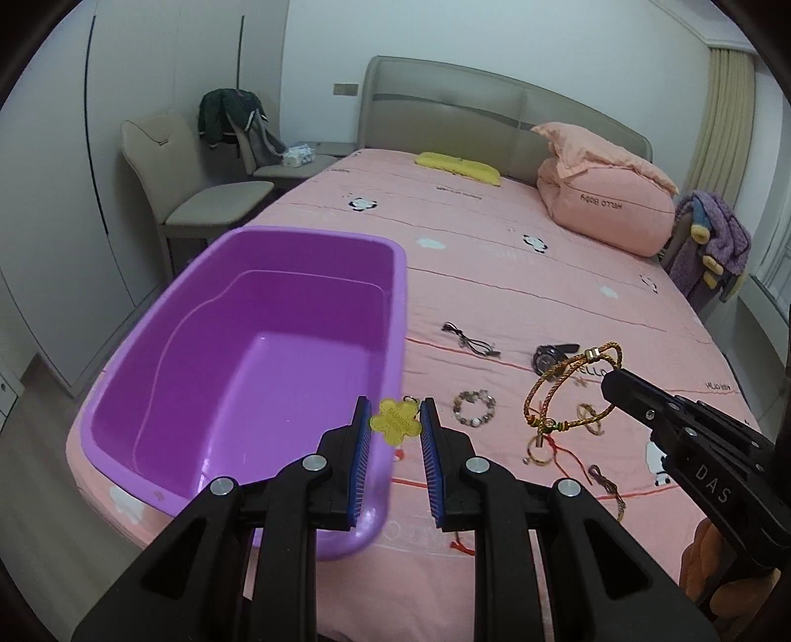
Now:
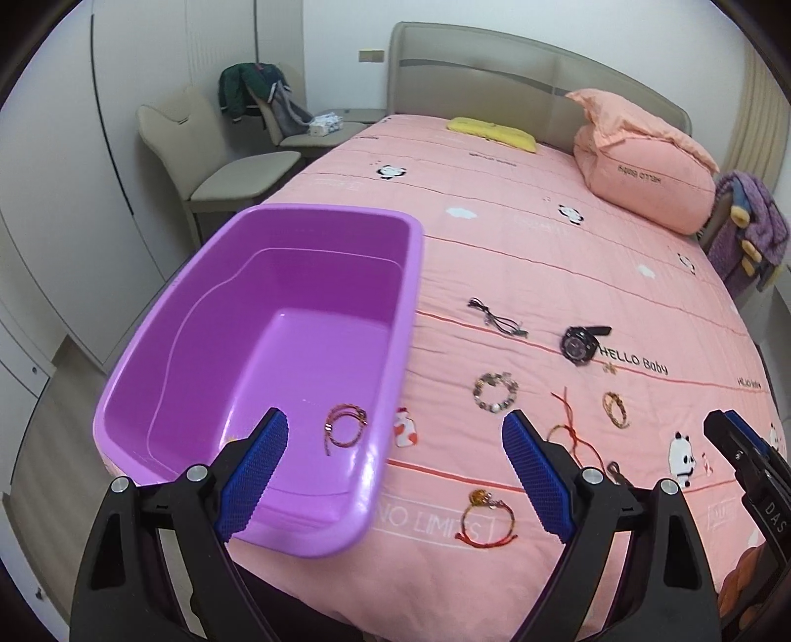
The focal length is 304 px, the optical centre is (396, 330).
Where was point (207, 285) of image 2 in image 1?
[195, 301]
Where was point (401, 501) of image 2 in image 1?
[394, 515]
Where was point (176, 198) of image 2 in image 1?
[151, 221]
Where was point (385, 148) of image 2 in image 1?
[356, 181]
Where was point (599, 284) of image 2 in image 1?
[565, 306]
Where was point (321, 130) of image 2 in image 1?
[294, 162]
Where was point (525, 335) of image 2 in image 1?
[498, 355]
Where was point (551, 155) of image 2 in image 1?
[516, 188]
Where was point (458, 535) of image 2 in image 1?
[453, 544]
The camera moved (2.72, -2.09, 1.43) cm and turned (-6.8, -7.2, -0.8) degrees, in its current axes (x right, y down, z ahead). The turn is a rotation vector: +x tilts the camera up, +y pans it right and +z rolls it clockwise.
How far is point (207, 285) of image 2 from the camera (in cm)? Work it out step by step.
Match in image 1: (195, 301)
Lens distortion: too large to triangulate
Estimated depth ≈ 30.8 cm
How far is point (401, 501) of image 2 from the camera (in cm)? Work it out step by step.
Match in image 1: (394, 515)
Lens distortion: too large to triangulate
Estimated depth ≈ 30.9 cm
